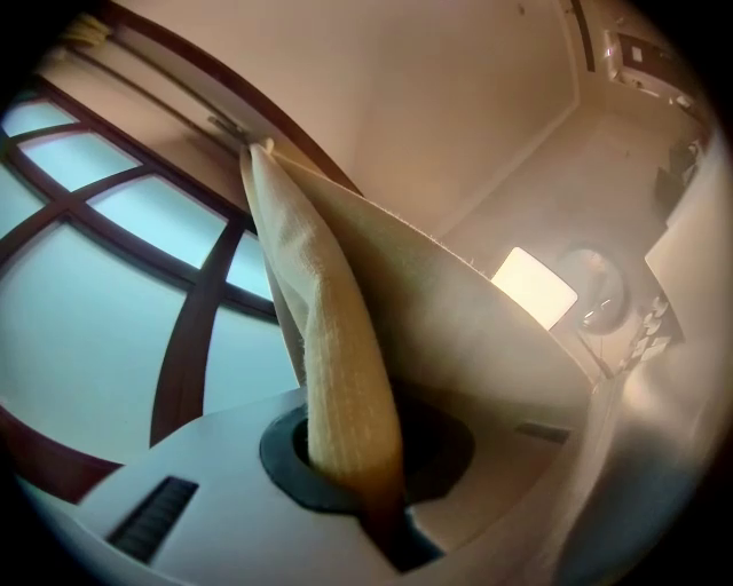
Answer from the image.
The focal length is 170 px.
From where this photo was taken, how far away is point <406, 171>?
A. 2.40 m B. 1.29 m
B
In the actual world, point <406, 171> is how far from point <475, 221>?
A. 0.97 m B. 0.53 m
A
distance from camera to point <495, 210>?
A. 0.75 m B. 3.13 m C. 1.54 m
C
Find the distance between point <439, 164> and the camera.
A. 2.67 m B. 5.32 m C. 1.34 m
C
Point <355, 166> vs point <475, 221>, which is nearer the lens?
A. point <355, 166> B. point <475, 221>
A
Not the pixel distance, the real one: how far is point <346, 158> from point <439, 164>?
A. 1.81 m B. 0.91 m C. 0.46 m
B
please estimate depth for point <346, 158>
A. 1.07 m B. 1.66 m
A
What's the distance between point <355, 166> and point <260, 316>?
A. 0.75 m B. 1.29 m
B
